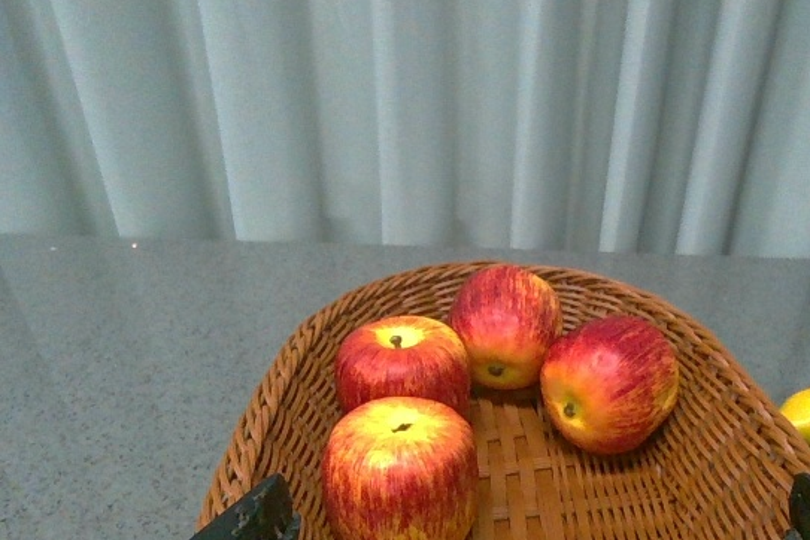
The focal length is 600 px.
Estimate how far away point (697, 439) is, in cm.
30.2
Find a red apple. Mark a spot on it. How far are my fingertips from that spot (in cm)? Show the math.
Where the fingertips would meet: pixel (529, 483), depth ≈ 10.2 cm
Red apple: pixel (504, 315), depth ≈ 34.1 cm
Ahead = object depth - fingertip depth = 34.1 - 10.2 = 23.9 cm
Right of the fingertips ≈ 0.7 cm
Down from the fingertips ≈ -4.6 cm
Straight-line distance = √(ahead² + right² + down²) = √(23.9² + 0.7² + (-4.6)²) = 24.3 cm
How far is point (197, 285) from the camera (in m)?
0.550
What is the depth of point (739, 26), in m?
0.544
